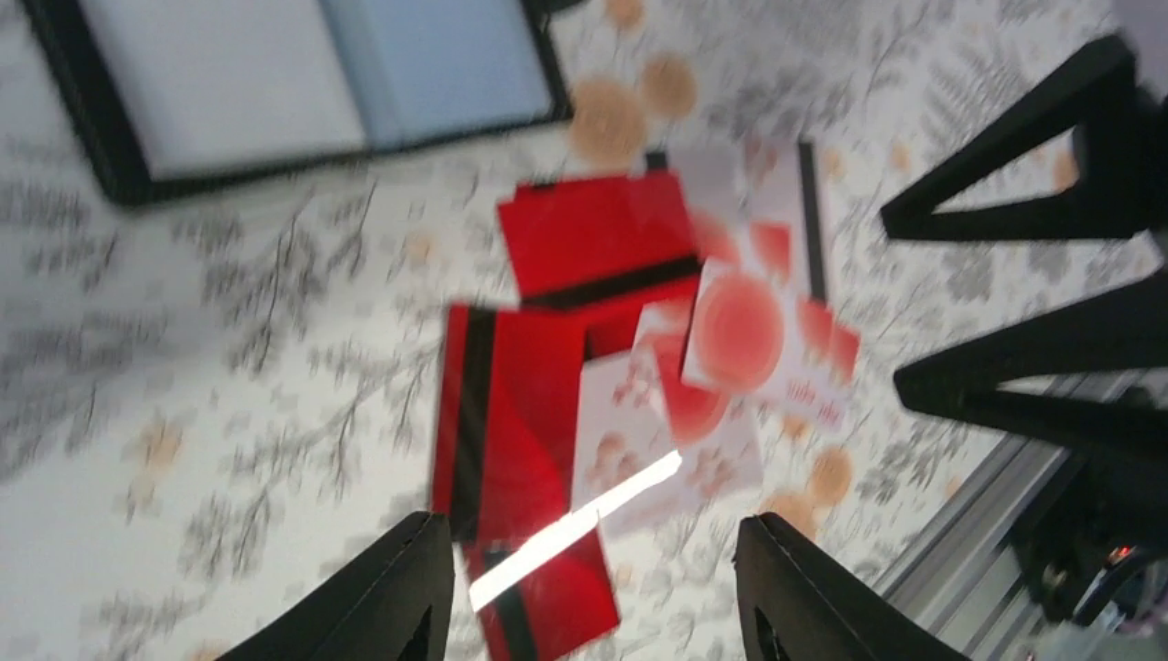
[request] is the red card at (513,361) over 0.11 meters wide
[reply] no
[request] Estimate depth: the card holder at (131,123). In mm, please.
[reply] 168 millimeters
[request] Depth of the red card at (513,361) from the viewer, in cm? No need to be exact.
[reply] 22 centimeters
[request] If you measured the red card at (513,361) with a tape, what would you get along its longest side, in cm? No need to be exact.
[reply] 8 centimeters
